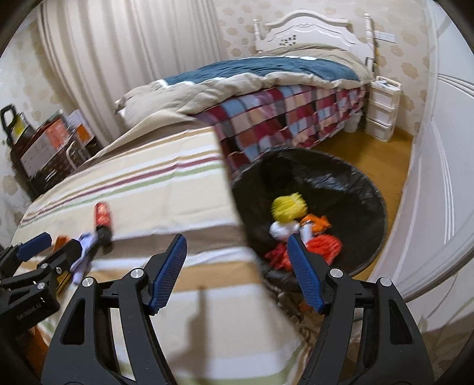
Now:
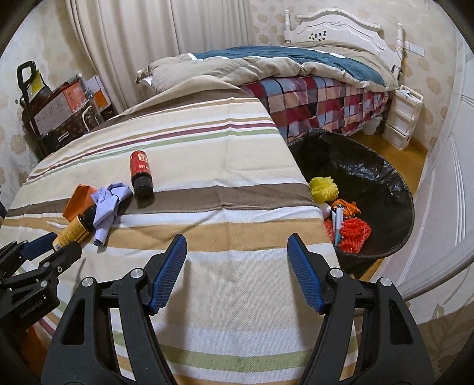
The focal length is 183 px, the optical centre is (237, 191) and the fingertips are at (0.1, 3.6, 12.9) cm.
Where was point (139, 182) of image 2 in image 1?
[100, 233]
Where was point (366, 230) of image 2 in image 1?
[334, 247]
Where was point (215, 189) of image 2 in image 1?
[155, 236]
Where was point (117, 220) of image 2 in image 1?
[88, 265]
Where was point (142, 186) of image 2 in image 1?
[101, 238]
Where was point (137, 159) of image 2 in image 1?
[98, 212]
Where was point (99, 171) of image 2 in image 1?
[76, 218]
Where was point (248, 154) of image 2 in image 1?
[186, 197]
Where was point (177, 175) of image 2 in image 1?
[130, 224]
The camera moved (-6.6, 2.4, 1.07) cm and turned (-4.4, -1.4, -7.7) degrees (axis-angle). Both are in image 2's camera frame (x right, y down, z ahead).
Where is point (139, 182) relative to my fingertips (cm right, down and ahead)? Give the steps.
In image 1: (100, 233)
Lens distortion: too large to triangulate
Estimated depth ≈ 16.1 cm
Right of the camera ≈ -9.6 cm
Down from the camera ≈ -0.9 cm
Offset = (right, down, depth) - fingertips = (-9.6, -0.9, 16.1) - (0.1, 3.6, 12.9) = (-9.7, -4.5, 3.2) cm
If I closed now, would that point be between the fingertips? no
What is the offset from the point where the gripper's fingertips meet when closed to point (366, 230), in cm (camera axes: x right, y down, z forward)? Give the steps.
In image 1: (334, 247)
Lens distortion: too large to triangulate
Estimated depth ≈ 24.7 cm
Right of the camera ≈ 21.7 cm
Down from the camera ≈ 6.7 cm
Offset = (right, down, depth) - fingertips = (21.7, 6.7, 24.7) - (0.1, 3.6, 12.9) = (21.6, 3.1, 11.8) cm
If I closed now, would that point be between the fingertips? no
